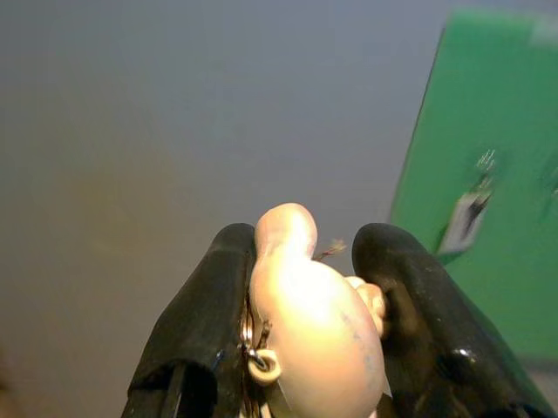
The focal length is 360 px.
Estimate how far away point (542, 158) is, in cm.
43.0
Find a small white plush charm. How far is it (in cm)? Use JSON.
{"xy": [320, 353], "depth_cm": 5.8}
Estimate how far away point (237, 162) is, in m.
0.454
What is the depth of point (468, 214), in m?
0.466
